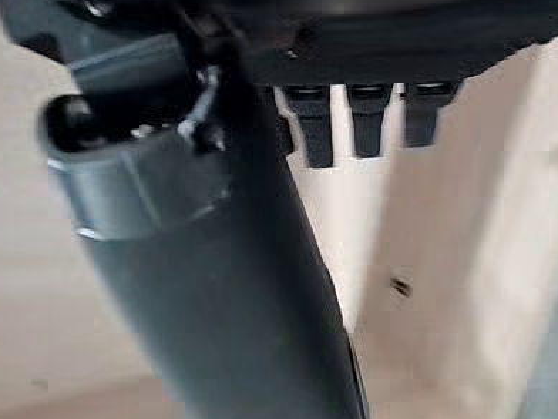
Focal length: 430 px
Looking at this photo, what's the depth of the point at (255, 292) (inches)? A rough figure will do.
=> Around 3 in.
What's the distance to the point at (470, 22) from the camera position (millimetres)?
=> Its depth is about 56 mm.
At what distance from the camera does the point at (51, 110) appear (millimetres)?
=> It's about 62 mm away.
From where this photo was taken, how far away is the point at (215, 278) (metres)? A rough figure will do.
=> Close to 0.07 m.
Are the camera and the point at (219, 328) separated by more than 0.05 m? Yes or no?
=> yes
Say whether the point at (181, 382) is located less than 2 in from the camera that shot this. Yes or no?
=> no
